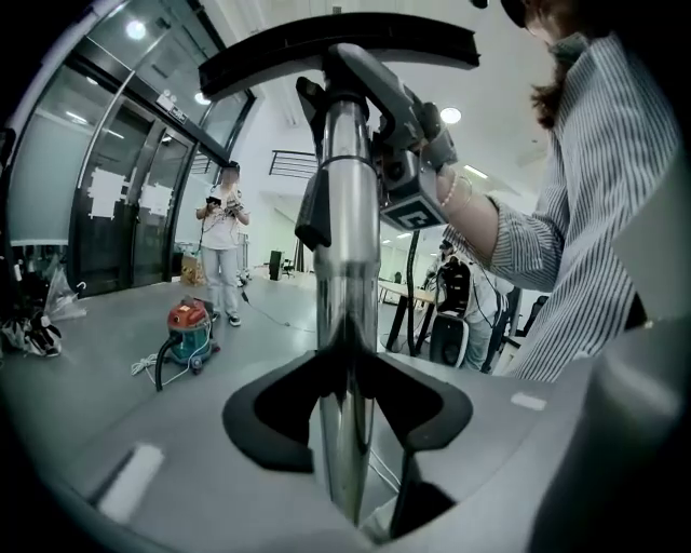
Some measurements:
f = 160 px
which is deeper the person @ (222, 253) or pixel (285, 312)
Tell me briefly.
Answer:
Between the person @ (222, 253) and pixel (285, 312), the more distant from the lens is pixel (285, 312).
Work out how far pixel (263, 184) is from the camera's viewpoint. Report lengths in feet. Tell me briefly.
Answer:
Pixel (263, 184) sits 13 feet from the camera.
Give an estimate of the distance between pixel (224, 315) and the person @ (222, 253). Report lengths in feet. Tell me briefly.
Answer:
A straight line from pixel (224, 315) to the person @ (222, 253) would be 3 feet long.
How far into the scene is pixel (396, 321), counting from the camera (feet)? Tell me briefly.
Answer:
The distance from the camera to pixel (396, 321) is 6 feet.
